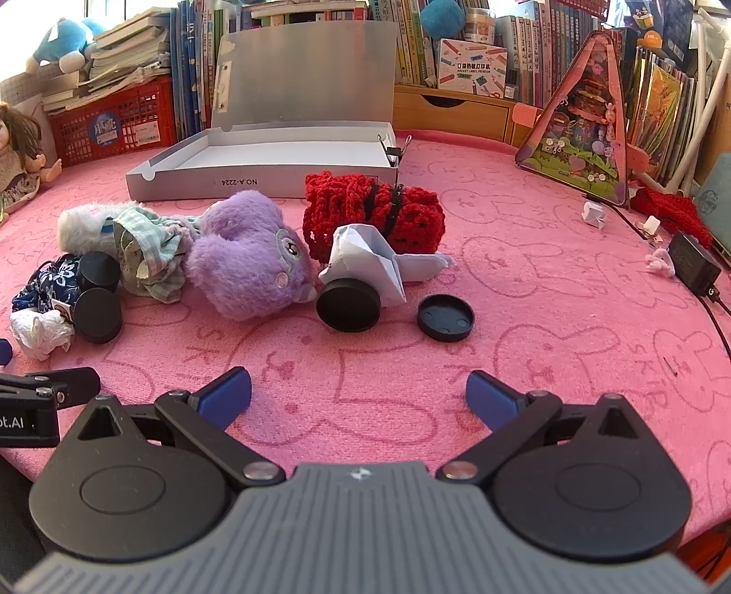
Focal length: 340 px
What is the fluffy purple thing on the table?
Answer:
A plush toy
Is the black cap located at (350, 305) less than 30 centimeters away from where the picture was taken? Yes or no?
Answer:
Yes.
Give me the range from the camera to the purple plush located at (249, 261).
Answer:
16.7 centimeters.
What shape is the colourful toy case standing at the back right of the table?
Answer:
It is roughly triangular.
The pink triangular playhouse located at (587, 133) and the surface at (432, 395): which of them is farther from the lens?
Answer:
The pink triangular playhouse located at (587, 133).
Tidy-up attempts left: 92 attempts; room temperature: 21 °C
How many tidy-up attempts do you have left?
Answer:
92 attempts
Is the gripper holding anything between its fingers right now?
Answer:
No, there is nothing between its fingers.
